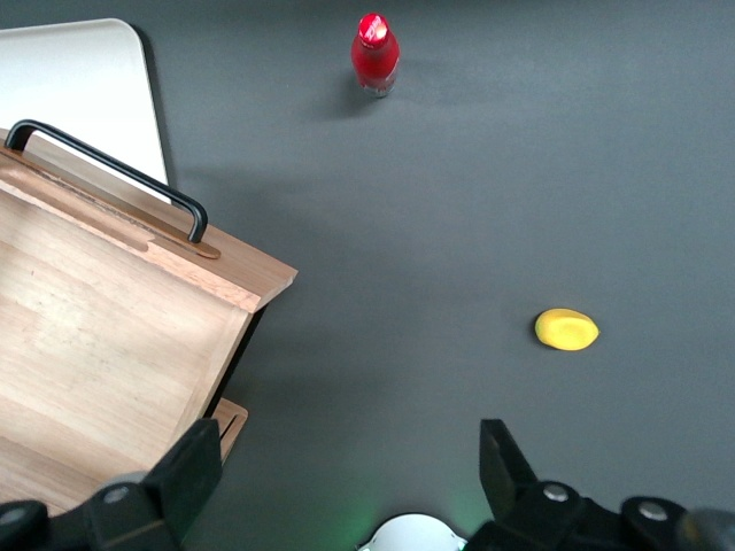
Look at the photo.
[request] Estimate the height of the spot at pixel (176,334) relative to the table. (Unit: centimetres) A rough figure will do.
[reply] 21
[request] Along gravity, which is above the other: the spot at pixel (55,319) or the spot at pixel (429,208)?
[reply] spot at pixel (55,319)
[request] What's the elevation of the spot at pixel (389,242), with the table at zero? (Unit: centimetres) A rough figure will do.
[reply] 0
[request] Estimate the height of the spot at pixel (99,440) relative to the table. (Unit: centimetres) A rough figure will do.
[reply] 21
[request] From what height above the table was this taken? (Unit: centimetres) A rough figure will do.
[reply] 62
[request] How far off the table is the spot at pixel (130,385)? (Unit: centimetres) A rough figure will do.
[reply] 21
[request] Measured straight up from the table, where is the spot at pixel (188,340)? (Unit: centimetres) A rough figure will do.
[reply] 21
